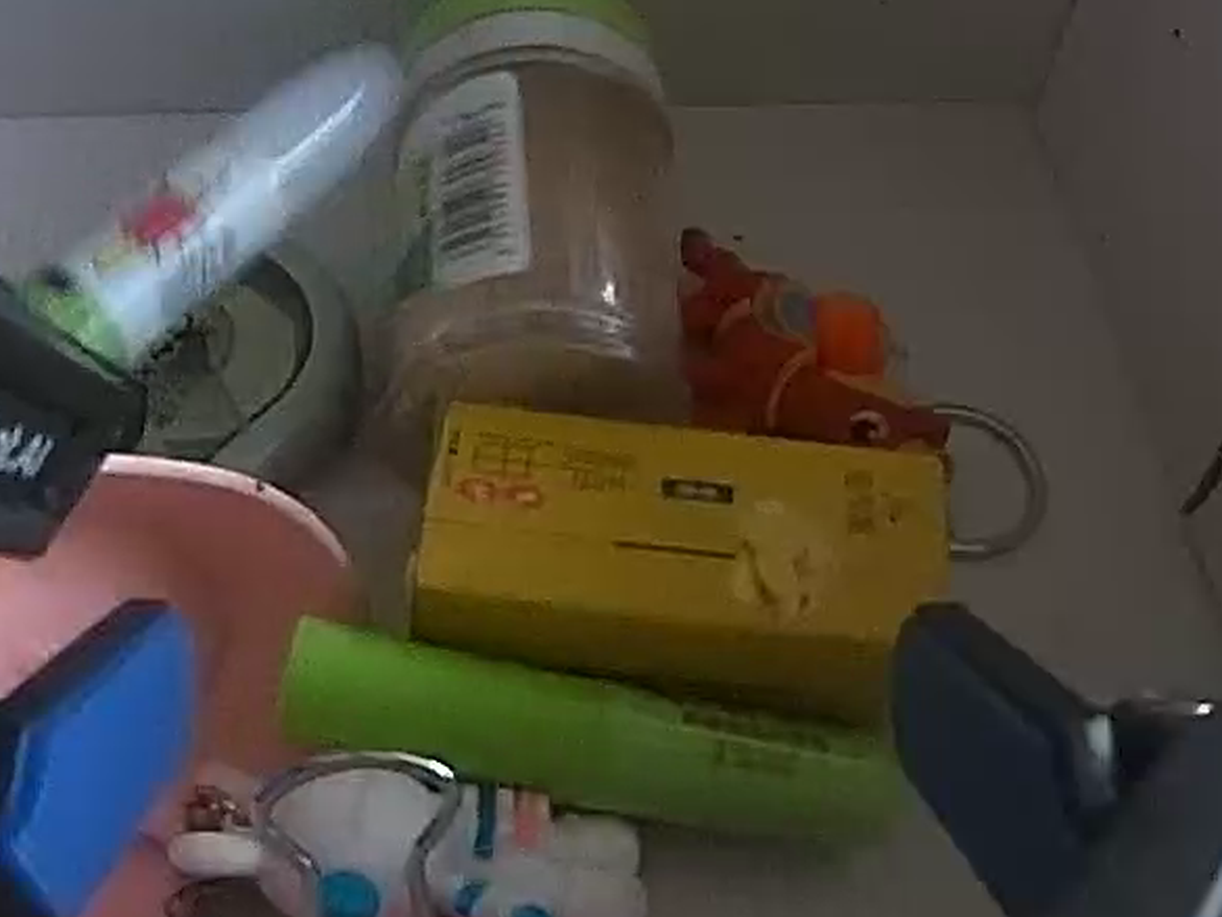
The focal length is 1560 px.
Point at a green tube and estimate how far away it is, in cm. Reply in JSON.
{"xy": [585, 725], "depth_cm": 18.5}
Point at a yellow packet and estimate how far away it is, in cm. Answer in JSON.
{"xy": [688, 527], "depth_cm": 19.3}
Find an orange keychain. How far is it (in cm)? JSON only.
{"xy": [790, 339], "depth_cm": 23.6}
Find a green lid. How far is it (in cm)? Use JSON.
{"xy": [539, 3], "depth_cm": 23.7}
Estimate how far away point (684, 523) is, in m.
0.193
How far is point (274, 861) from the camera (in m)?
0.170
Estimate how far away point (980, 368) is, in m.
0.253
